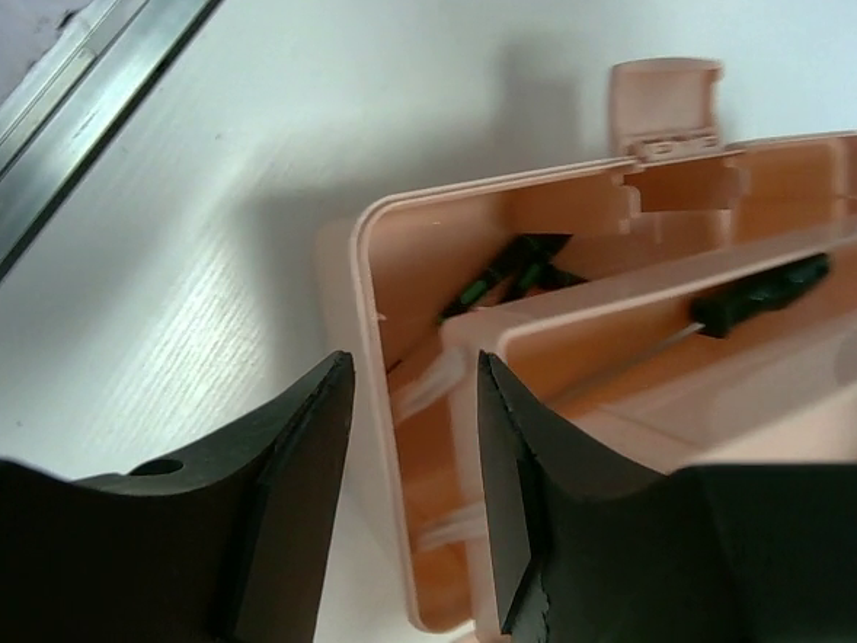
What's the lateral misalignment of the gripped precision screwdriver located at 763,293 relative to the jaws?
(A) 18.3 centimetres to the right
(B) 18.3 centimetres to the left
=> (A) 18.3 centimetres to the right
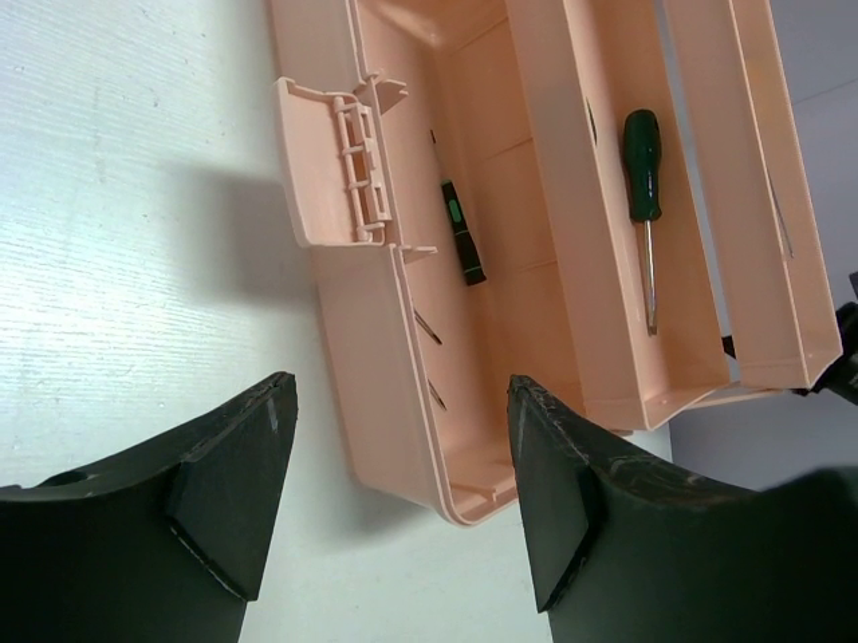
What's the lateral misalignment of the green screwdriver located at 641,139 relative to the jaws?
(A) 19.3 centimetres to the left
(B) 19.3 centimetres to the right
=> (B) 19.3 centimetres to the right
